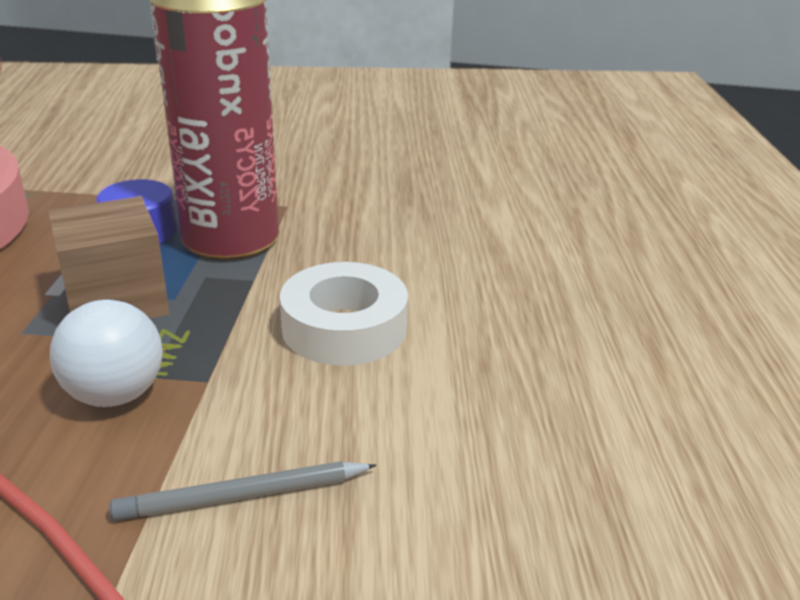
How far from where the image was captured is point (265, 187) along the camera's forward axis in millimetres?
437

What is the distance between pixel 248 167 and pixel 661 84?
43.5cm

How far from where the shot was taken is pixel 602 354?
1.269ft

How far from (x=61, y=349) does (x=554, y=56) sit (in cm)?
320.0

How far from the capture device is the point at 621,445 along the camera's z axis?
0.335 m

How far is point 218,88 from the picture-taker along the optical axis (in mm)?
396

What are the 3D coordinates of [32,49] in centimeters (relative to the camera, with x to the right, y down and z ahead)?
(-146.3, -99.7, 337.0)

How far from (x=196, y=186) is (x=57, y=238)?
0.247 ft

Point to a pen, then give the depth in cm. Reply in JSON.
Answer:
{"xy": [233, 489], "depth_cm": 30.1}

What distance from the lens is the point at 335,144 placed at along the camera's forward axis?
0.589 meters

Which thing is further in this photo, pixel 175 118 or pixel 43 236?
pixel 43 236

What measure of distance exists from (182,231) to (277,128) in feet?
0.609

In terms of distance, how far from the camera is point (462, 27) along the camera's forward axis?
3294 mm

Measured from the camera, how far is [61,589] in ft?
0.889

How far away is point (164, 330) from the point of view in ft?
1.291

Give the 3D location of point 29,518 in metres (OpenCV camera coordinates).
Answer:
(-0.127, 0.075, 0.291)

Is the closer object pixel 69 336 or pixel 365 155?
pixel 69 336

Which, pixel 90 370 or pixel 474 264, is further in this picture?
pixel 474 264
